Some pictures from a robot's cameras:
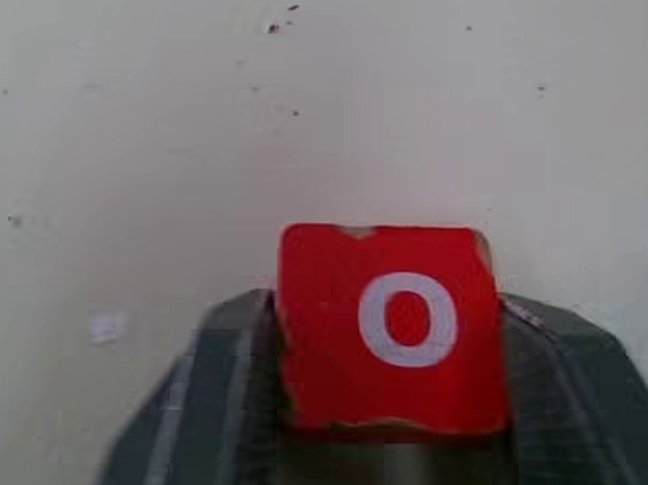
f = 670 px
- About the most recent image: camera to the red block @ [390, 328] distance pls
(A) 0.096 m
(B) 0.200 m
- (A)
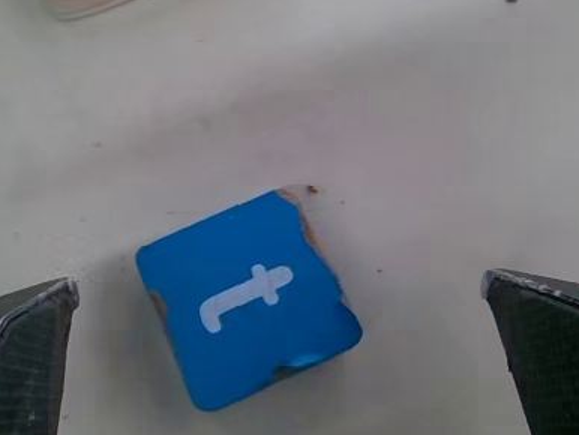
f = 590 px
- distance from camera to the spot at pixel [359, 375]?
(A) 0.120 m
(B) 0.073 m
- (A)
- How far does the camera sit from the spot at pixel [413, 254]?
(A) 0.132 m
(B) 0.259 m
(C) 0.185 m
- (A)
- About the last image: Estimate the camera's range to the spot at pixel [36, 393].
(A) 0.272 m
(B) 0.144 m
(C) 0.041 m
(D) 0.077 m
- (D)
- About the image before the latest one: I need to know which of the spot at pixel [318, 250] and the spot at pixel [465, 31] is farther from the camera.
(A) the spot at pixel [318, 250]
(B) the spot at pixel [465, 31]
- (B)
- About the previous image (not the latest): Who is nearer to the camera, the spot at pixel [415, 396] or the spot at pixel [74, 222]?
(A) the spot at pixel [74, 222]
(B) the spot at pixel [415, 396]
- (B)
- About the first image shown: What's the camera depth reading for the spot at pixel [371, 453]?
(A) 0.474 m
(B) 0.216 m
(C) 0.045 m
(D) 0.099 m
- (D)
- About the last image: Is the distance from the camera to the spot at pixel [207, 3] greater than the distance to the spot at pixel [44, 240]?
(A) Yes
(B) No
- (A)
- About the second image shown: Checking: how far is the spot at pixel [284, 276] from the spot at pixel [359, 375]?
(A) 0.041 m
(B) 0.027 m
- (B)
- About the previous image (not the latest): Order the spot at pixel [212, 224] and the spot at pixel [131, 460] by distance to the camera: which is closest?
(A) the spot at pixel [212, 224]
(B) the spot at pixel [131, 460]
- (B)
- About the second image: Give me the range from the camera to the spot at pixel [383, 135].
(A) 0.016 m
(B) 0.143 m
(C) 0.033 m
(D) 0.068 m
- (B)
